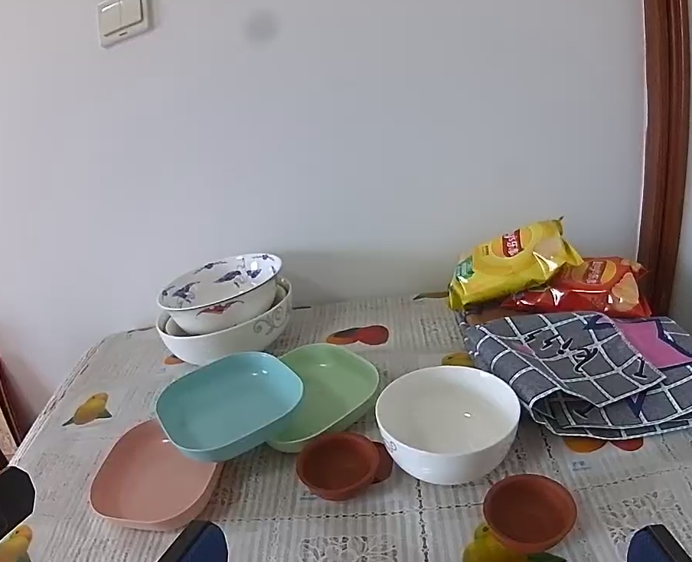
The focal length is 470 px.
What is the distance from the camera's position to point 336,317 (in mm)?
693

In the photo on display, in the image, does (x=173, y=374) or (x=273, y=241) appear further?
(x=273, y=241)

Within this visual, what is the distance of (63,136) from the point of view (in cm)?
67.1

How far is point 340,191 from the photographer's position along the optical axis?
0.704 meters

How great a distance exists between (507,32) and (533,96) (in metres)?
0.109

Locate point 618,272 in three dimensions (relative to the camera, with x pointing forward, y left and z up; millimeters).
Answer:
(546, -350, 26)

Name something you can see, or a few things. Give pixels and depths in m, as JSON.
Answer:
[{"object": "plates", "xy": [228, 406], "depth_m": 0.468}, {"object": "brown dish", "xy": [530, 511], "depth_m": 0.302}]

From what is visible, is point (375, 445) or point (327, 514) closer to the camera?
point (327, 514)

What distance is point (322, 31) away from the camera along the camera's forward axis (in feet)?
2.040

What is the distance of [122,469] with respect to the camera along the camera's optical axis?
0.431 m

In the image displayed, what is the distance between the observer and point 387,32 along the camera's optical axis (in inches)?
24.41

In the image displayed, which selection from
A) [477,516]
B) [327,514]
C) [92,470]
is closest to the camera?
[477,516]

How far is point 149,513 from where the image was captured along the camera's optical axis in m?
0.379

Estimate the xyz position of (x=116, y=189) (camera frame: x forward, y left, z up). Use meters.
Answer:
(0.706, 0.378, 0.167)

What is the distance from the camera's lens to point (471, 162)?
68.1 cm

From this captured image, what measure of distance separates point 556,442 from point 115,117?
0.760 meters

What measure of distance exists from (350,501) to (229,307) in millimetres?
292

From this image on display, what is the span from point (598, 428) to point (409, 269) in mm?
418
